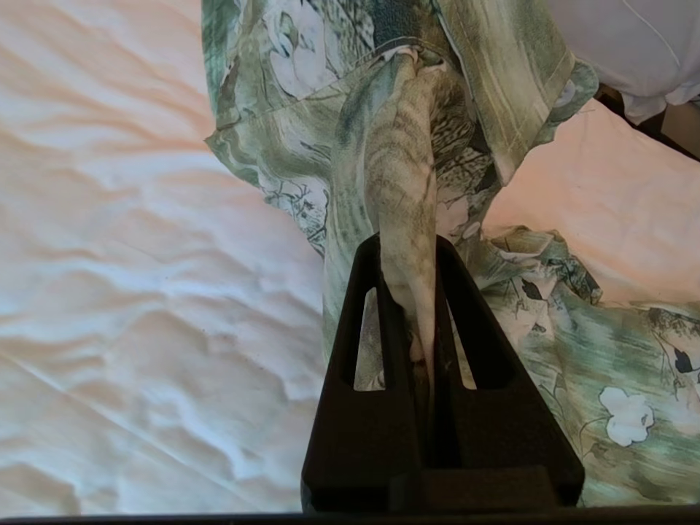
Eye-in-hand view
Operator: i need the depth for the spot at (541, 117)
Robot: 0.139 m
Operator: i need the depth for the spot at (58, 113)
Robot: 0.398 m
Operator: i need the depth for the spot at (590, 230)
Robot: 0.456 m
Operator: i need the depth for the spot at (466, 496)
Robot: 0.061 m
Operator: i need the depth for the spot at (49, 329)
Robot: 0.334 m
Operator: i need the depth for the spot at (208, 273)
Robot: 0.371 m
